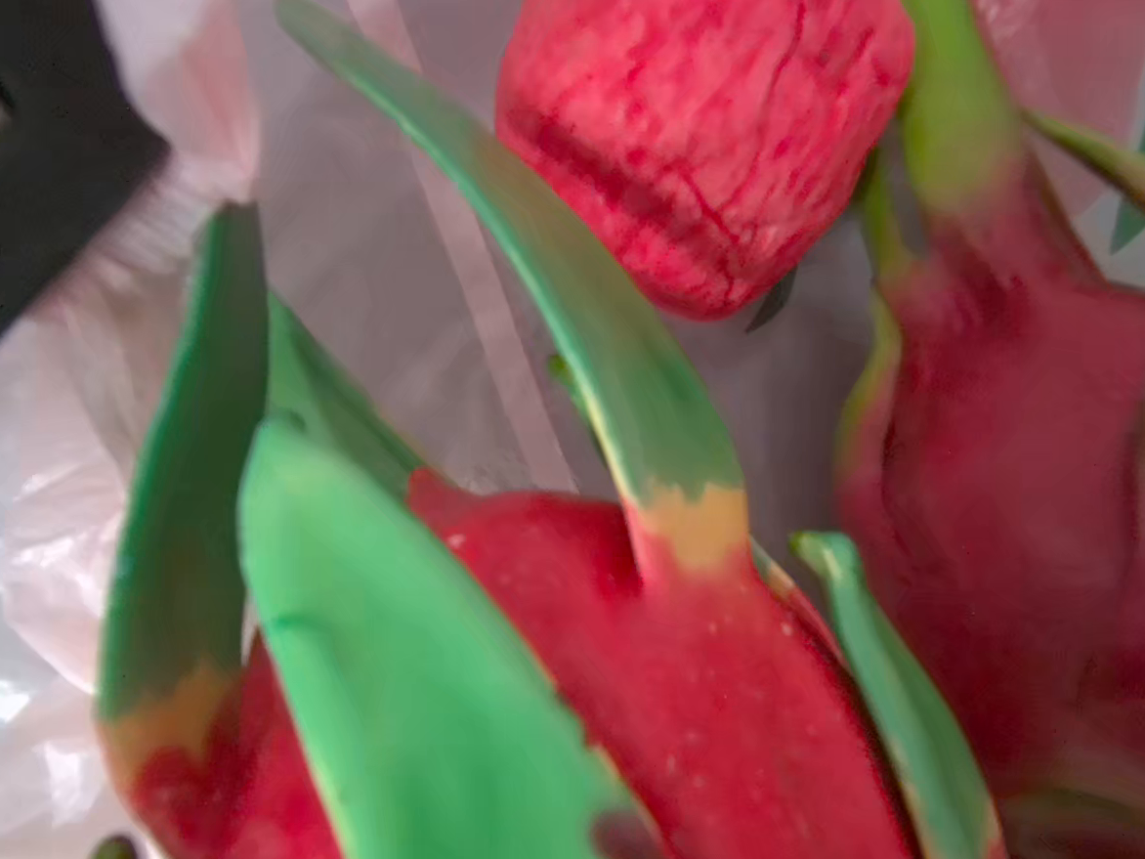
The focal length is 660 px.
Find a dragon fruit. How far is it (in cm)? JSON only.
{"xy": [582, 837], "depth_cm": 6.3}
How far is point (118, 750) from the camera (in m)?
0.068
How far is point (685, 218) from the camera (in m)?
0.099
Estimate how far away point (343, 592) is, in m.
0.066
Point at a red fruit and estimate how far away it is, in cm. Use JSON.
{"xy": [706, 64], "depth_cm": 9.0}
